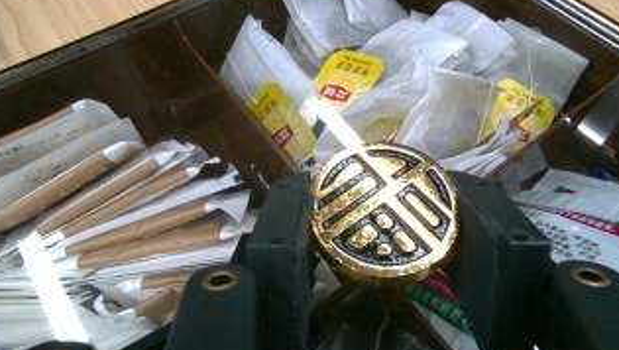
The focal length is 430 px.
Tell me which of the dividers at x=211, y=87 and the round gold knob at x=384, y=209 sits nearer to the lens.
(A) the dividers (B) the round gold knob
B
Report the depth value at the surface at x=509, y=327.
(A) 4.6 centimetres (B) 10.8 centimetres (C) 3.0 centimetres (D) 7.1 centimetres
D
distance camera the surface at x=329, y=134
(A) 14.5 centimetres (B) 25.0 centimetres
A
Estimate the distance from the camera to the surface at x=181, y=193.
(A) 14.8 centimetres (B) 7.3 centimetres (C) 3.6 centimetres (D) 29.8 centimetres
A
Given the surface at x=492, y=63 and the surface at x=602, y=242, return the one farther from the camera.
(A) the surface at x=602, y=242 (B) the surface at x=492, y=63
B
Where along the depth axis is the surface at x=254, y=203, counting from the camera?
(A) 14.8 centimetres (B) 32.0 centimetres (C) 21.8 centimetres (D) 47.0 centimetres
A
